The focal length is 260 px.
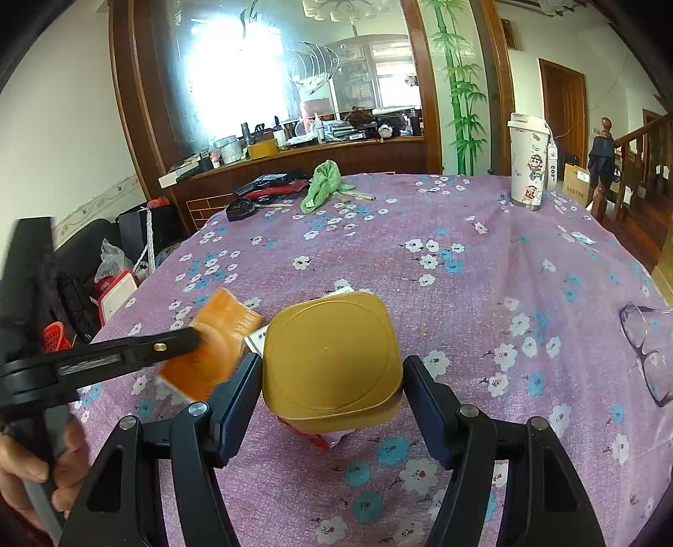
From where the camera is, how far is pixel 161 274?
39.9cm

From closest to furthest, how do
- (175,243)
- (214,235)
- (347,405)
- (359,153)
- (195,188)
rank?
(347,405) < (214,235) < (359,153) < (195,188) < (175,243)

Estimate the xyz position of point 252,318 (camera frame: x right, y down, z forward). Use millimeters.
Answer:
(-70, 25, 219)

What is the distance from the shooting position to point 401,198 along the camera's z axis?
0.469 metres

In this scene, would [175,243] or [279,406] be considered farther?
[175,243]

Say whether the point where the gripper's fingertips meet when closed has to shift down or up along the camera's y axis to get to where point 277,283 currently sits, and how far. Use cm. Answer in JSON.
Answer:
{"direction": "up", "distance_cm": 4.5}

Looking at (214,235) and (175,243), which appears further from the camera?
(175,243)

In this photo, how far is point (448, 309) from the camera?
22.9 centimetres

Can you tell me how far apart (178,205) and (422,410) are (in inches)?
55.10

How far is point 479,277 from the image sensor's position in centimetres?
25.5

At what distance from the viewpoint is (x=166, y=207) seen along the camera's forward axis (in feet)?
3.442

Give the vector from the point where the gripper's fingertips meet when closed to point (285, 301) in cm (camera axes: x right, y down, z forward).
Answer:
(-5.1, -2.4, 14.8)

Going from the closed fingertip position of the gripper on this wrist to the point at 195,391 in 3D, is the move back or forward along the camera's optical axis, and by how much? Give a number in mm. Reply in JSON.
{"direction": "forward", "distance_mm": 28}

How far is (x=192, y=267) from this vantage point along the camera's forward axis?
39.8 cm

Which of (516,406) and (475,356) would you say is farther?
(475,356)

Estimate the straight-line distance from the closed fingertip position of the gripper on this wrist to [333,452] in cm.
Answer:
7.3

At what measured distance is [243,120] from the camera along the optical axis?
898 mm

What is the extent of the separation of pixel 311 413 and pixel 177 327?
26.2 cm

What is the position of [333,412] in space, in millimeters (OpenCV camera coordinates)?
(1, 47, 91)

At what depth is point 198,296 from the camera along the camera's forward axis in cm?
32.2

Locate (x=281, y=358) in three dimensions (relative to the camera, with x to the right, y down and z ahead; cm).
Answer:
(-2.2, 3.0, 10.9)

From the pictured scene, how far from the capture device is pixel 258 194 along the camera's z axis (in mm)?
555

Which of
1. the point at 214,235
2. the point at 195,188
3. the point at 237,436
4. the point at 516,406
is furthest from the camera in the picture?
the point at 195,188

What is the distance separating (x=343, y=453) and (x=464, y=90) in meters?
0.995

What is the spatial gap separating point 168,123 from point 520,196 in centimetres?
150.1

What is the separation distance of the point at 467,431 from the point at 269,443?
0.144 m

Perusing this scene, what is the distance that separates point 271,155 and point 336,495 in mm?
890
